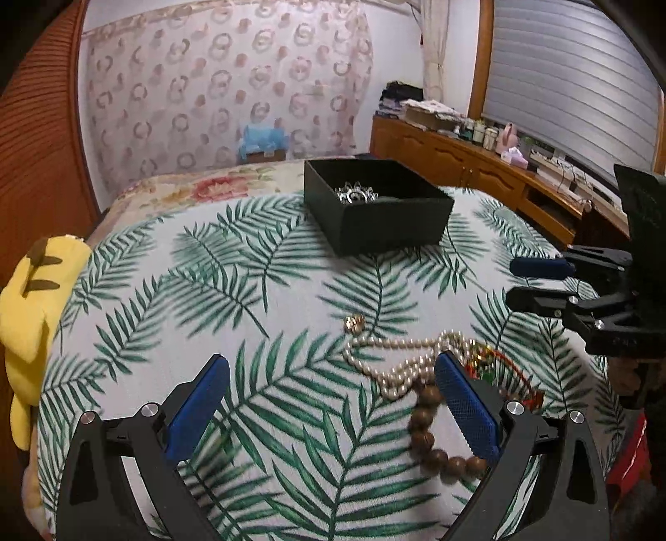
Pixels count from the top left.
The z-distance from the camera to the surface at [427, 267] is 24.1 centimeters.
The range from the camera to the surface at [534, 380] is 15.0 centimeters.
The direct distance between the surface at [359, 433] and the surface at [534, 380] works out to 15.2 centimeters.
